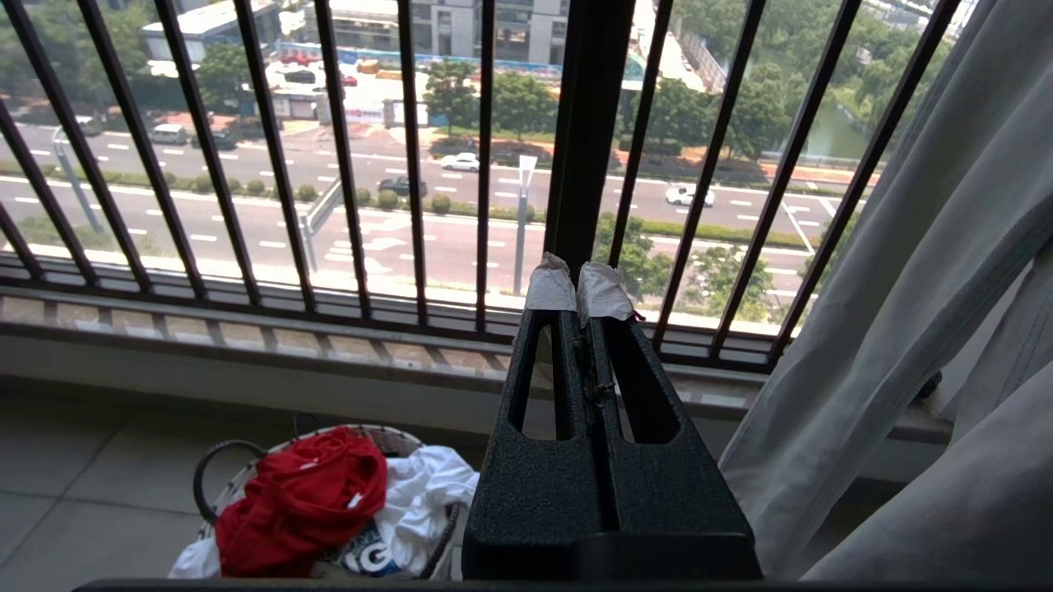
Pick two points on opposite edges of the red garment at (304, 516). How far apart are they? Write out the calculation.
Real span ≈ 16.7 cm
Edges: (259, 462), (331, 548)
Apparent span = √((331 − 259)² + (548 − 462)²) = 112 px
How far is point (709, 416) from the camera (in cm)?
111.6
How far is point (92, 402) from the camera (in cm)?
133.6
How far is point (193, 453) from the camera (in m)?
1.247
